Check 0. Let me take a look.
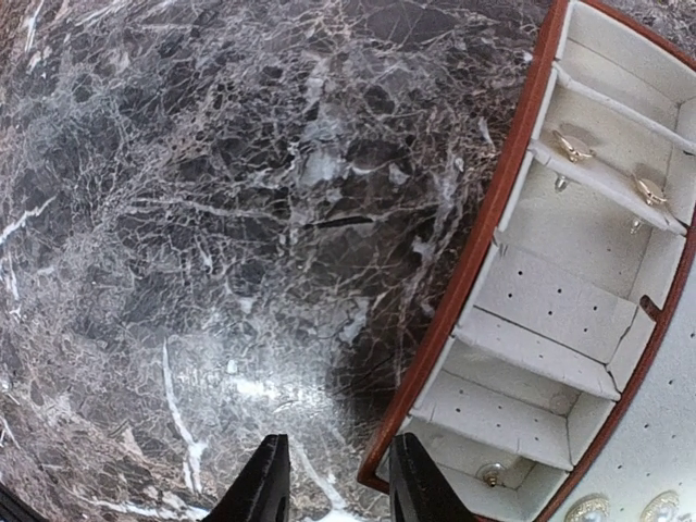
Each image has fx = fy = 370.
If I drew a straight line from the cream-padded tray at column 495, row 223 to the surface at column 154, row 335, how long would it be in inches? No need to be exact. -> 5 in
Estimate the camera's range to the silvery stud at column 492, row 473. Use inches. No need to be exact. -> 4 in
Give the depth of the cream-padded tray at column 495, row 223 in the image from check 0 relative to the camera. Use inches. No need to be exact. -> 3 in
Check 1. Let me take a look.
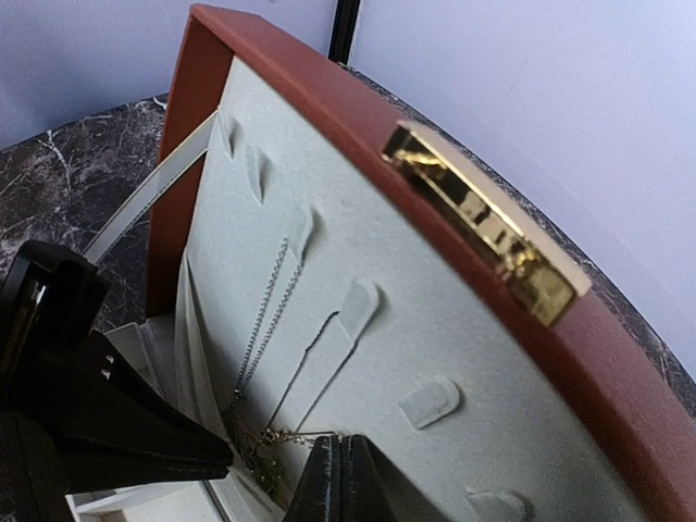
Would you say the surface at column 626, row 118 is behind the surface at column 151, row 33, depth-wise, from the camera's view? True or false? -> False
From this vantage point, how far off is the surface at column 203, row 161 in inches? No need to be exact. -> 5 in
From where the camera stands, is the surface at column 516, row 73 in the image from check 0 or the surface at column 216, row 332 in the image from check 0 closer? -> The surface at column 516, row 73 in the image from check 0
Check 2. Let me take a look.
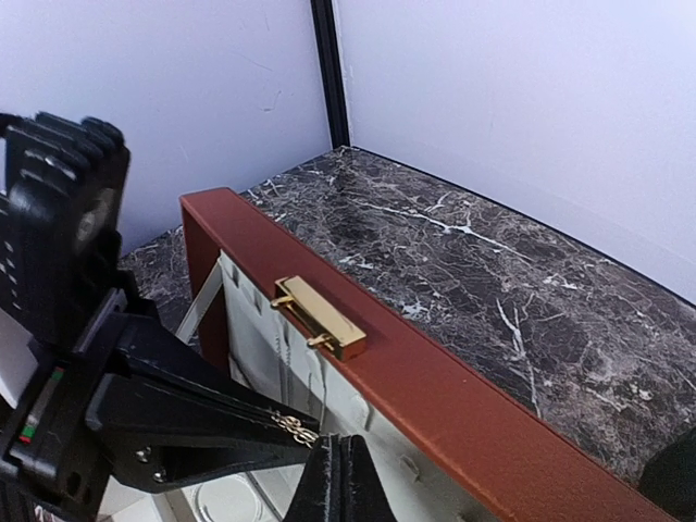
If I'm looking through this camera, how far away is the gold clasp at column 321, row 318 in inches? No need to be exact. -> 4 in
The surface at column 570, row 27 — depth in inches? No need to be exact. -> 13 in
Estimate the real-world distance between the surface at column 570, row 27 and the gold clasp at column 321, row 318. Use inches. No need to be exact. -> 18 in
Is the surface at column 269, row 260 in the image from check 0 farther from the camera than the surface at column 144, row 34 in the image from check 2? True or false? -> False
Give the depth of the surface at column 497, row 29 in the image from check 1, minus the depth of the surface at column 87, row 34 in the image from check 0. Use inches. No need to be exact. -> 10 in
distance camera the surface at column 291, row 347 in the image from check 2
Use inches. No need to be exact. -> 6 in
